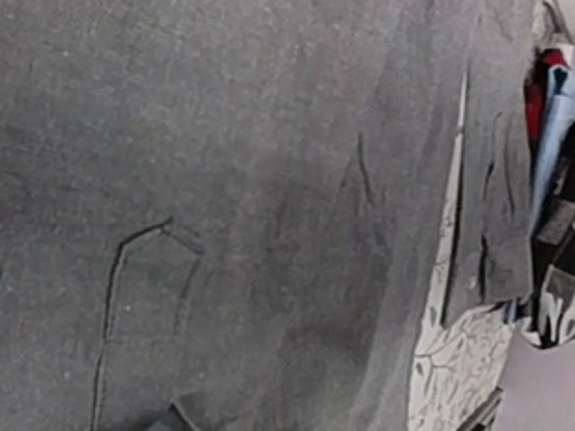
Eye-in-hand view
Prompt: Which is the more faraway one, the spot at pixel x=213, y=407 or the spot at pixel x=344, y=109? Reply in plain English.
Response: Comparing the spot at pixel x=344, y=109 and the spot at pixel x=213, y=407, the more distant object is the spot at pixel x=344, y=109.

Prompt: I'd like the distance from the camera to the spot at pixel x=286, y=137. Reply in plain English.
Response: In this image, the depth of the spot at pixel x=286, y=137 is roughly 20.2 centimetres.

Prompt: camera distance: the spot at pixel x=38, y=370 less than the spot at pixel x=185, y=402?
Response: Yes.

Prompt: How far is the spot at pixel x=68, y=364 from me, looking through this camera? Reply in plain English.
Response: From the viewpoint of this photo, the spot at pixel x=68, y=364 is 14.0 centimetres away.

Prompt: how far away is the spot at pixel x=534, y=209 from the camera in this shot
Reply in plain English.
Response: The spot at pixel x=534, y=209 lies at roughly 49.1 centimetres from the camera.

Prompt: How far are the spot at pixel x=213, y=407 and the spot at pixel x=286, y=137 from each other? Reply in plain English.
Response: distance from the spot at pixel x=213, y=407 to the spot at pixel x=286, y=137 is roughly 9.0 centimetres

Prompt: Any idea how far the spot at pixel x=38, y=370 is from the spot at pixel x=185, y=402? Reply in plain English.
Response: The straight-line distance between the spot at pixel x=38, y=370 and the spot at pixel x=185, y=402 is 6.1 centimetres.

